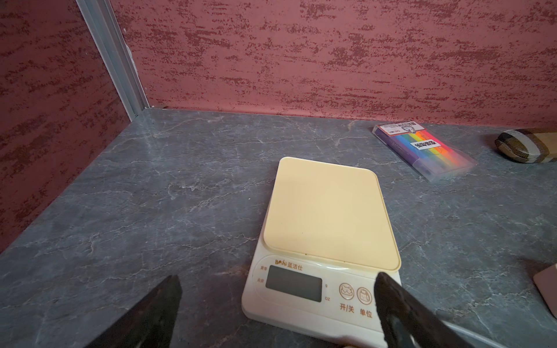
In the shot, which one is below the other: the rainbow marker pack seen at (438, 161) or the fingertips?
In the shot, the fingertips are below the rainbow marker pack seen at (438, 161).

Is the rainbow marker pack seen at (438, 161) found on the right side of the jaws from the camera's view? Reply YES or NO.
YES.

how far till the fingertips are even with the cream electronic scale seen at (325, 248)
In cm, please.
Something like 6.8 centimetres.

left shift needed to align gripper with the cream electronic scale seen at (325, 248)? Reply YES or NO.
NO.

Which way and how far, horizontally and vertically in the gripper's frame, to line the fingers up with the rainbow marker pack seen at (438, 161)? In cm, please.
The alignment correction needed for the rainbow marker pack seen at (438, 161) in the gripper's own frame is 25.6 centimetres to the right and 3.7 centimetres down.

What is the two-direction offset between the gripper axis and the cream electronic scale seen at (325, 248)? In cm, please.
It's 4.5 centimetres to the right and 5.0 centimetres down.

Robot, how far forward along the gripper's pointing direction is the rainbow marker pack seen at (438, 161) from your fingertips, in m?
Roughly 0.221 metres.

